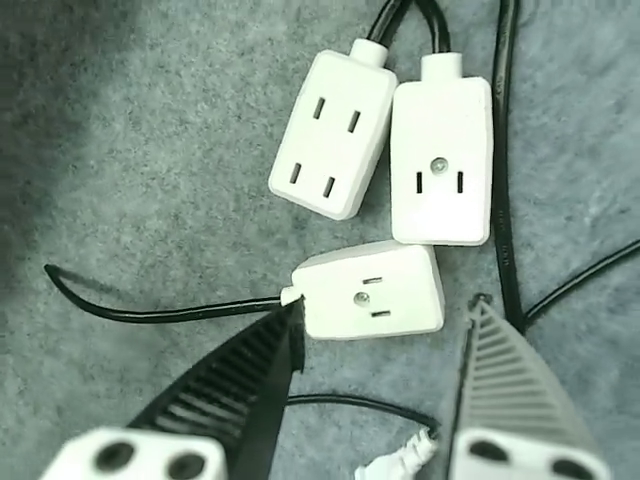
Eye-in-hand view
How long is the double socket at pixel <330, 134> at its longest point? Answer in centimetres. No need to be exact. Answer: 5 centimetres.
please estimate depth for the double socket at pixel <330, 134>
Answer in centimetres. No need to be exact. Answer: 14 centimetres.
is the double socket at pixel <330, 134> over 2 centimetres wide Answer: Yes.
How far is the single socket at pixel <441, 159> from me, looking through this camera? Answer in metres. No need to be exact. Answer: 0.14 metres.
